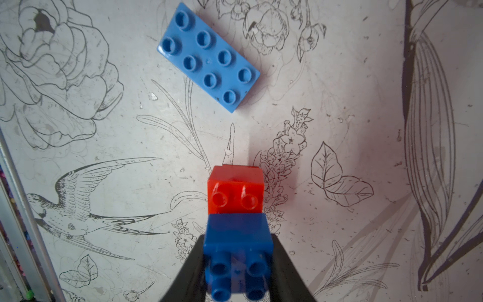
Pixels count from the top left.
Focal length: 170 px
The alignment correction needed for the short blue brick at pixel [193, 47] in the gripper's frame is 1.1 in to the left and 3.7 in up.
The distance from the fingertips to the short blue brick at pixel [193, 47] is 4.6 in.
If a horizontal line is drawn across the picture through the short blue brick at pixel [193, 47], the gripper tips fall below it.
